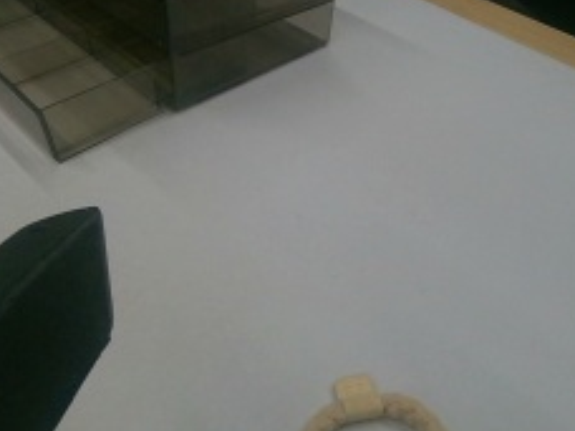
The range from the camera to the spot at pixel <3, 376> is 6 cm.
The range from the camera to the spot at pixel <8, 69> is 33 cm.
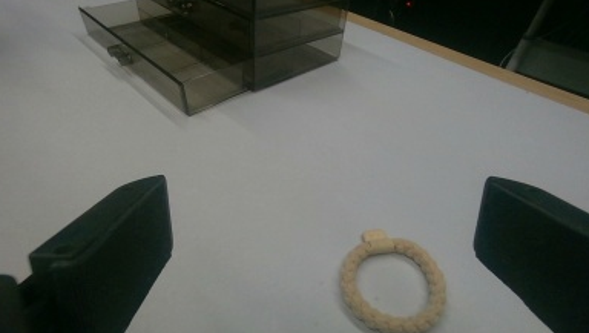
The range from the camera to the spot at pixel <203, 48> is 35 cm.
The range from the camera to the spot at pixel <338, 241> is 20 cm.
